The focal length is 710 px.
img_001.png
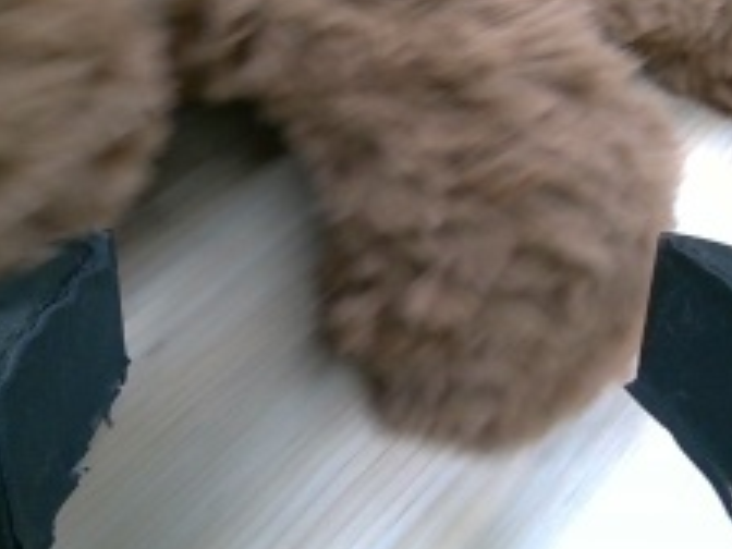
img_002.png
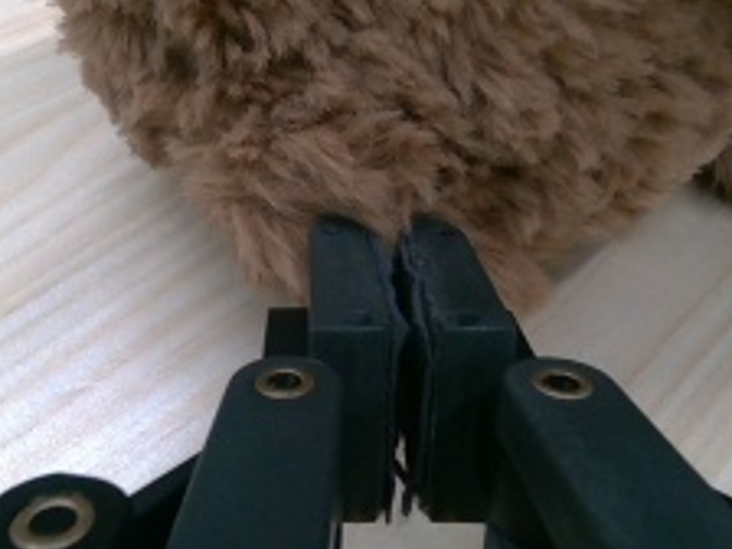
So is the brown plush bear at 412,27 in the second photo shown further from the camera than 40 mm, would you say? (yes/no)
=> yes
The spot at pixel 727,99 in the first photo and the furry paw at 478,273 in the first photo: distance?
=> 121 mm
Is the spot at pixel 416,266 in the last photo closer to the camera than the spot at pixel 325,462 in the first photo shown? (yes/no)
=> yes
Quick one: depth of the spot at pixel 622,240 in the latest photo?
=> 161 mm
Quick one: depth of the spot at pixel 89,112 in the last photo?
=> 181 mm
